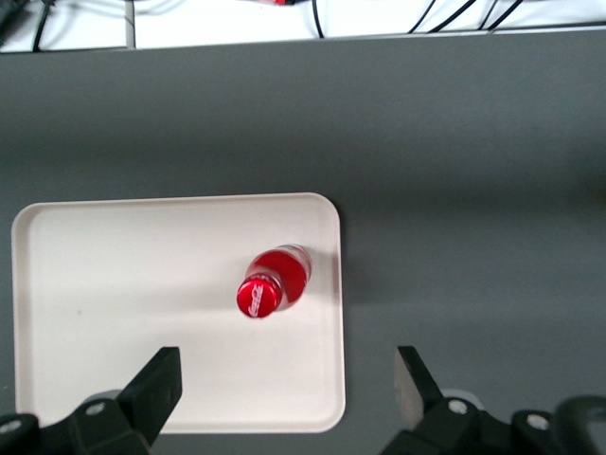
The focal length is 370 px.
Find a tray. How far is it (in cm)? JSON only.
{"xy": [118, 280], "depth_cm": 42.1}
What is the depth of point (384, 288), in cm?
41.1
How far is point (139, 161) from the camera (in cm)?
42.0
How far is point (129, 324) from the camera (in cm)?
42.0
